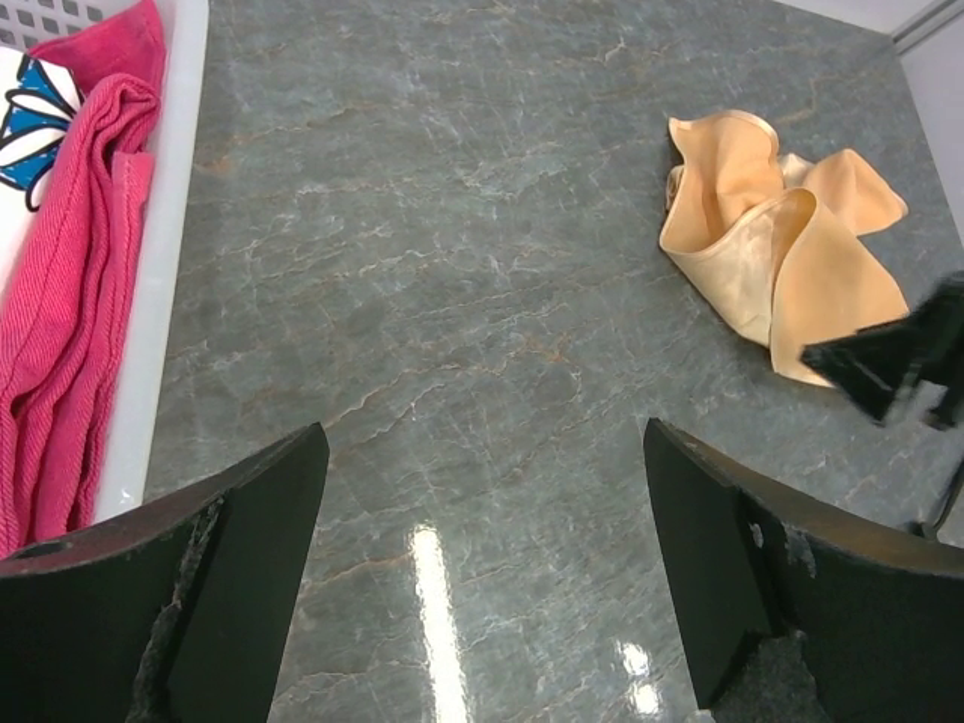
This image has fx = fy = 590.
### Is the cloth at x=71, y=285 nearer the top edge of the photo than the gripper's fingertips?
yes

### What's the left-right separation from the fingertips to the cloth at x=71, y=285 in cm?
17.5 left

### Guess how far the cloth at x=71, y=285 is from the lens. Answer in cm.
24.7

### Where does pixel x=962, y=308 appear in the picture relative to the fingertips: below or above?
above

